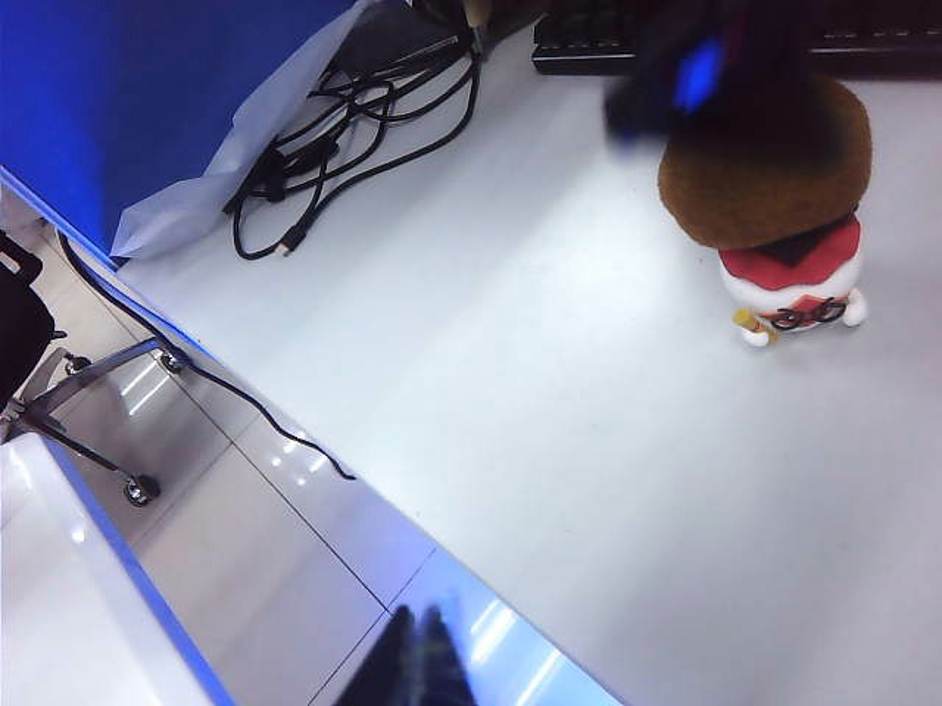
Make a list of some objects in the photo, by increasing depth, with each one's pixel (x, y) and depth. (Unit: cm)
brown plush doll: [773, 178], 22.7 cm
black cable: [293, 237], 48.7 cm
clear plastic bag: [183, 212], 52.8 cm
black cable: [333, 133], 54.6 cm
black cable: [449, 52], 54.8 cm
black cable: [433, 72], 54.9 cm
black office chair: [27, 327], 122.9 cm

